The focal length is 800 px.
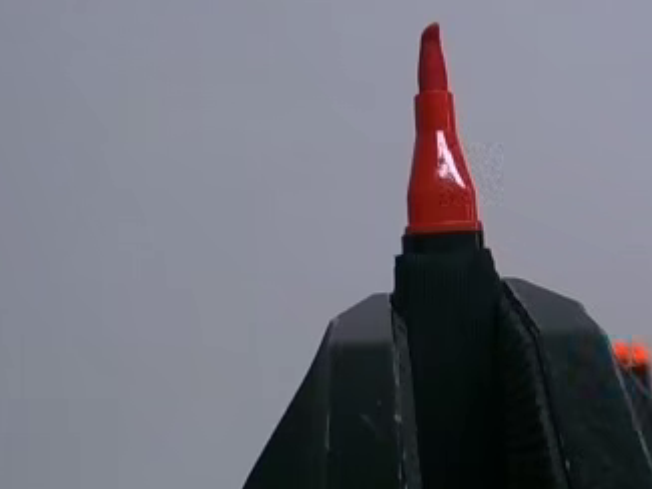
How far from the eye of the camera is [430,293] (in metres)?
0.091

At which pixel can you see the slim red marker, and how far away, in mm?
(436, 161), 97 mm

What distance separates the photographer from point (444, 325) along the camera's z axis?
9.0cm

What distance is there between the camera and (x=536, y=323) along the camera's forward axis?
7.9 cm

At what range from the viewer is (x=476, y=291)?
91 mm

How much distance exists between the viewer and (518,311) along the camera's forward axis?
8.5 centimetres

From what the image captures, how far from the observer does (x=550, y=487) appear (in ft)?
0.209

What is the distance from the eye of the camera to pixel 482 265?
0.301ft

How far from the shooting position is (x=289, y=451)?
0.227 feet
